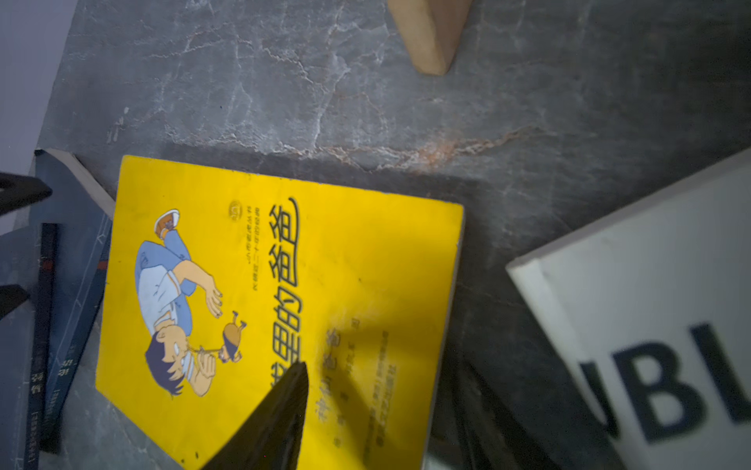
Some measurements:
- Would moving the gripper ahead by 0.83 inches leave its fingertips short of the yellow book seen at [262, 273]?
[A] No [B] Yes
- [B] Yes
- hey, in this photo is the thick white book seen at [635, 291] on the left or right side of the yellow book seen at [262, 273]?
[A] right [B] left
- [A] right
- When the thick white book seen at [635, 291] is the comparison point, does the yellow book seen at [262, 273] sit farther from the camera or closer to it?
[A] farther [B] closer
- [A] farther
